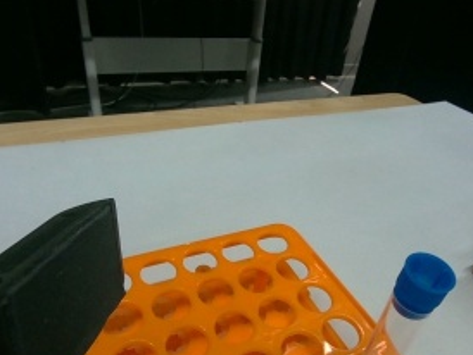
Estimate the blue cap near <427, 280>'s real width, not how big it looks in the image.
1.5 centimeters
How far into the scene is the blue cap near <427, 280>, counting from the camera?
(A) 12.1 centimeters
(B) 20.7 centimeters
(A) 12.1 centimeters
